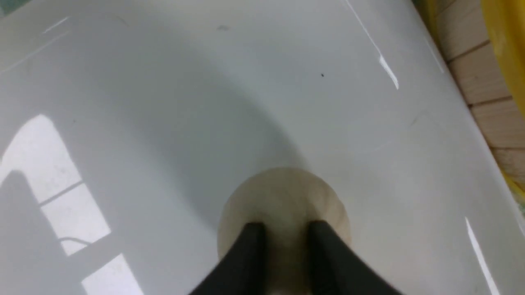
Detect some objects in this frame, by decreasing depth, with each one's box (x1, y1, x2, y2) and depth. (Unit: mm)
- light wooden block: [471, 98, 525, 148]; 125 mm
- light wooden block: [449, 43, 511, 104]; 122 mm
- light wooden block: [436, 0, 488, 61]; 120 mm

